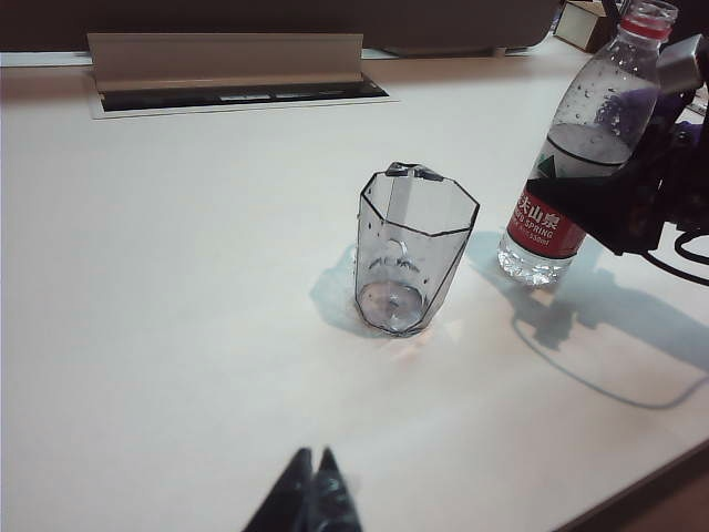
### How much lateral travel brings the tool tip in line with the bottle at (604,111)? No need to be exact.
Close to 16 cm right.

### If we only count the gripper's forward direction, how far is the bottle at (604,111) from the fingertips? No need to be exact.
About 28 cm.

